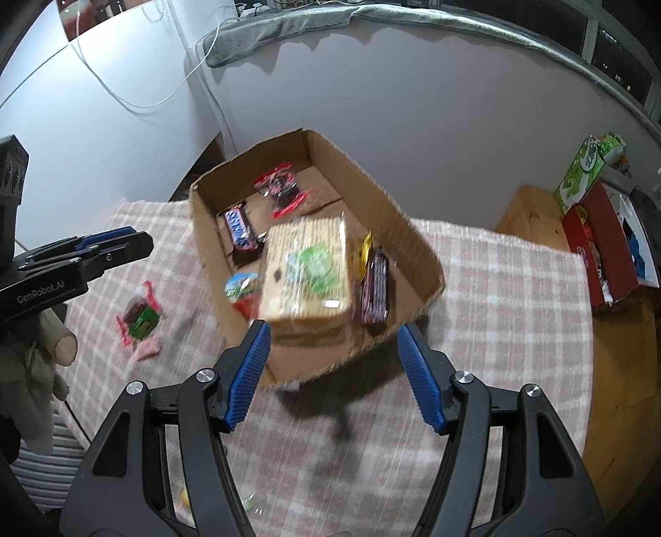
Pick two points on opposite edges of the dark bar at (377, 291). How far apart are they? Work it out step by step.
Physical size ≈ 2.2 cm
Opposite edges: (362, 291), (388, 291)
Size in the image = 388 - 362 = 26 px
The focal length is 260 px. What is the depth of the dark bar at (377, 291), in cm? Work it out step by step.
Distance = focal length × physical size / size in the image = 260 × 2.2 / 26 = 22.0 cm
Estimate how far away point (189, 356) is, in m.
0.231
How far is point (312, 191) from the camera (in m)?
0.312
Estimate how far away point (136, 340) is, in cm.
24.1
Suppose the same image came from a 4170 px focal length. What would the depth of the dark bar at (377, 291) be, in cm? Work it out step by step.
Distance = focal length × physical size / size in the image = 4170 × 2.2 / 26 = 352.8 cm
